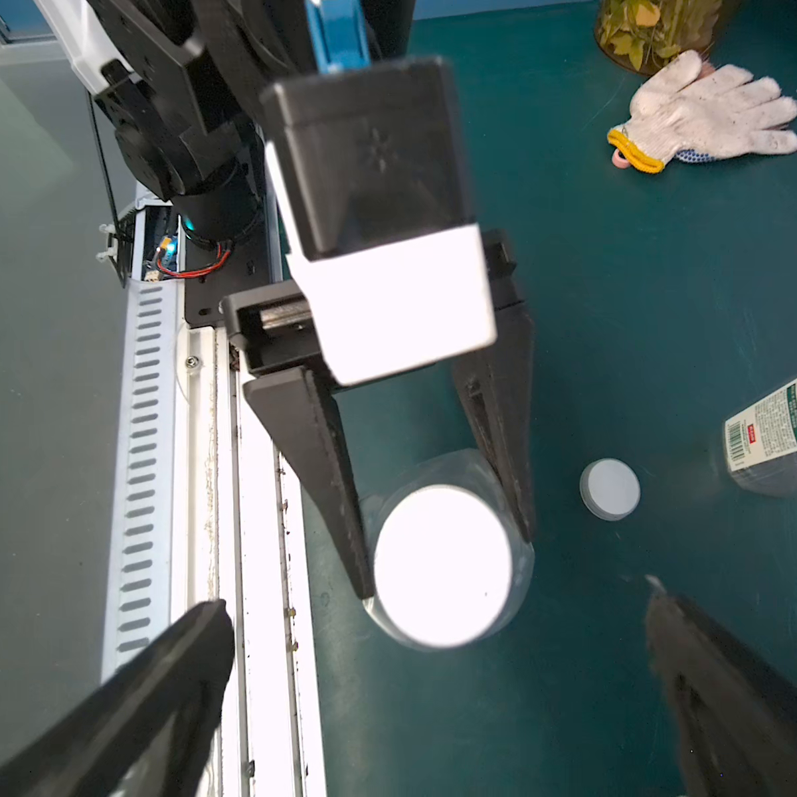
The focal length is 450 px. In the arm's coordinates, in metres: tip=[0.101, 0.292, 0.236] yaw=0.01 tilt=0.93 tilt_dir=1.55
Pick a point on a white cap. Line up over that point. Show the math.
White cap: at (443, 554)
Spot straight below the gripper: (431, 626)
Offset right in the image ≈ 0.003 m
Offset up in the image ≈ 0.016 m
Image right, in the arm's axes = (cos(yaw), sin(yaw)) = (cos(0.01), sin(0.01)) = (1.000, 0.010)
Image up, in the arm's axes = (-sin(yaw), cos(yaw)) = (-0.010, 1.000)
Move = offset right * image right + offset up * image up = 0.003 * (1.000, 0.010) + 0.016 * (-0.010, 1.000) = (0.003, 0.016) m
New position = tip + move = (0.101, 0.292) + (0.003, 0.016) = (0.104, 0.308) m
Length of the move = sqrt(0.003^2 + 0.016^2) = 0.016 m
Lined up before moving (within 0.02 m)? 0.016 < 0.02, so yes
